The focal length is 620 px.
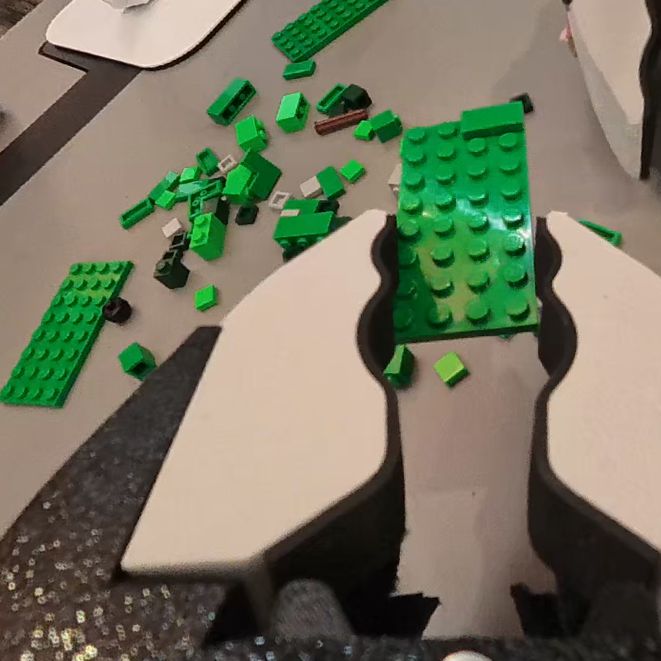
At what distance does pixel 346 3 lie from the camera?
30.8 cm

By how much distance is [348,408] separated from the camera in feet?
0.27

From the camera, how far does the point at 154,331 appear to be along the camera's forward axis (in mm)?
262

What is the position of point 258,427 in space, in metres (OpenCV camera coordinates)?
(-0.008, 0.012, 0.083)

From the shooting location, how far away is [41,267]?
320 millimetres

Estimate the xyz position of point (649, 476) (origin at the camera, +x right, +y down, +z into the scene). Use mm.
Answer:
(37, 17, 68)

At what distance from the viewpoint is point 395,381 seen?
19.4cm

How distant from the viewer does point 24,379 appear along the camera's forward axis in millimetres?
278

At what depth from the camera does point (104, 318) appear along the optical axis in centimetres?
27.8

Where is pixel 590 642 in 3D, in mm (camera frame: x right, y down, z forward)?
(23, 26, 52)

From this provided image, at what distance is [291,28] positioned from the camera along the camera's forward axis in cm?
31.8

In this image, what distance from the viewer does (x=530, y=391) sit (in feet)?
0.57

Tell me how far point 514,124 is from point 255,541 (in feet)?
0.38
